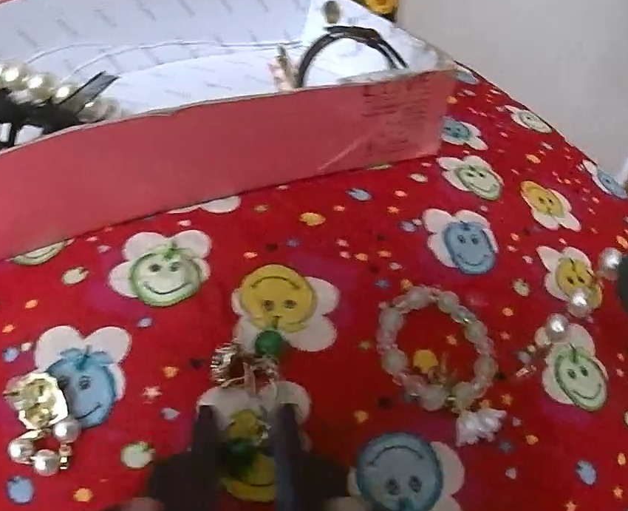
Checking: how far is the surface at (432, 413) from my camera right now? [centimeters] 13 cm
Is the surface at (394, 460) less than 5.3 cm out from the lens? no
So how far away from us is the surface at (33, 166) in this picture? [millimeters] 129 mm
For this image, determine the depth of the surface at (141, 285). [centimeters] 15 cm
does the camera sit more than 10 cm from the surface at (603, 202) yes
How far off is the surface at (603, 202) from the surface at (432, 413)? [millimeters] 195 mm
